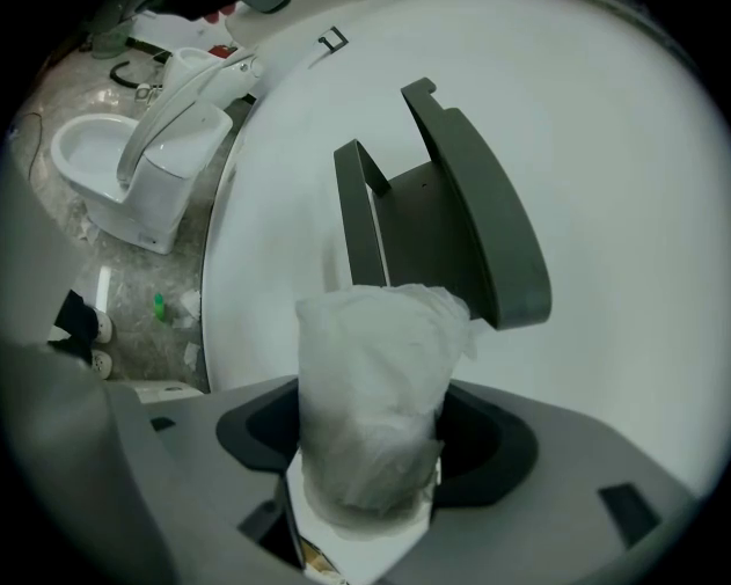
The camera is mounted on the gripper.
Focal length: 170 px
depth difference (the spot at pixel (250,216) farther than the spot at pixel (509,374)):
26 cm
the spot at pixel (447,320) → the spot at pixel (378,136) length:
26 cm
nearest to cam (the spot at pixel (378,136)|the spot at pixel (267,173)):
The spot at pixel (378,136)
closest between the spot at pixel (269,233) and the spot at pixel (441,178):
The spot at pixel (441,178)
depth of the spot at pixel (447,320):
7 cm
